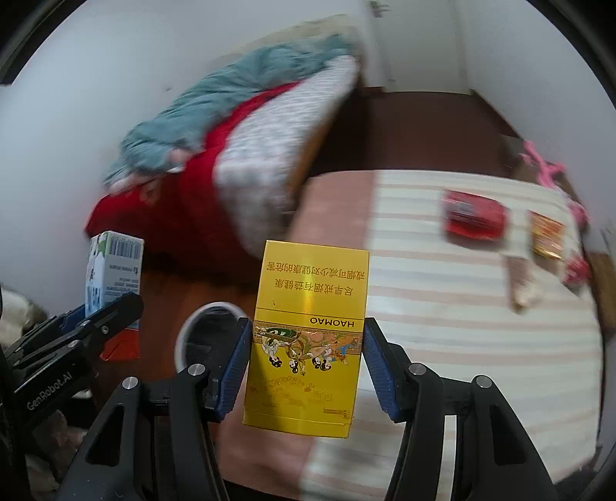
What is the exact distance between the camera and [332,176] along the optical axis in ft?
1.64

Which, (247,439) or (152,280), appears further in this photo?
(152,280)

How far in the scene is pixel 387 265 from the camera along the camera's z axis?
0.34m

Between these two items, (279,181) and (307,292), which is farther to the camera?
(279,181)

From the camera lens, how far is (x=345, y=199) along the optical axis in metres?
0.44

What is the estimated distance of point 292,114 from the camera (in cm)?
72.4

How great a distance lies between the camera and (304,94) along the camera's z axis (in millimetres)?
849

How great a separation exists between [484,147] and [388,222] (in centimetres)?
136.3

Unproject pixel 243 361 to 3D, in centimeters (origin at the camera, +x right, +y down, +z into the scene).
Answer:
(-2.7, 4.4, 9.6)

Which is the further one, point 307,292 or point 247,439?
point 247,439

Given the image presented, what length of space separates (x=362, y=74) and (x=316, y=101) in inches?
66.50

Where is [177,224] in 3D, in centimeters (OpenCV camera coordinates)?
(-45.4, -13.6, 75.0)

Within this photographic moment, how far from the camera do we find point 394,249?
1.146 feet

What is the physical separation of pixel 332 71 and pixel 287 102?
67.8 cm

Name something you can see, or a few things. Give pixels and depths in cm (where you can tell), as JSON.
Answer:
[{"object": "red soda can", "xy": [473, 218], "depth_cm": 27.6}, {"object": "rumpled blue-grey quilt", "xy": [238, 92], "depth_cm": 103.8}, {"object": "table", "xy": [462, 308], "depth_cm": 26.4}, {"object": "orange snack wrapper", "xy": [546, 239]}, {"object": "small red packet", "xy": [576, 269]}, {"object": "yellow cigarette box", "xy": [308, 327], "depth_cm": 11.2}]

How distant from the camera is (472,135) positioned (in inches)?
45.11

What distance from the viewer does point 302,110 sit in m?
0.73

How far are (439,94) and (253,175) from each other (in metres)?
2.33
